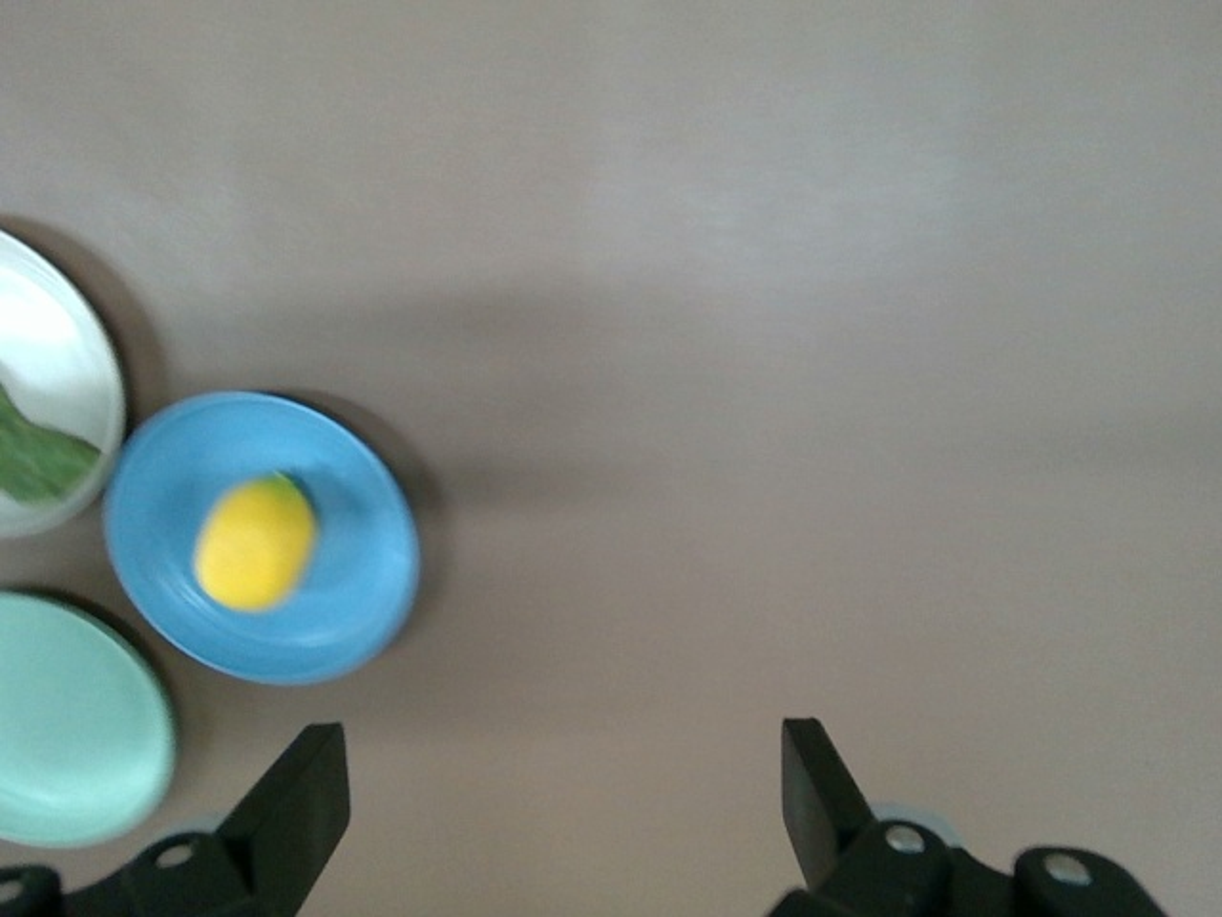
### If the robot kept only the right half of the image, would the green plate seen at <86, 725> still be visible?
no

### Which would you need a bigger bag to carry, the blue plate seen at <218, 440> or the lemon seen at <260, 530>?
the blue plate

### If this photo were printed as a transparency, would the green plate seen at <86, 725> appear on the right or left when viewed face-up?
left

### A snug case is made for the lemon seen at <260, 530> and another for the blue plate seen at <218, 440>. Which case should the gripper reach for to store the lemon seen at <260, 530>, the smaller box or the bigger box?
the smaller box

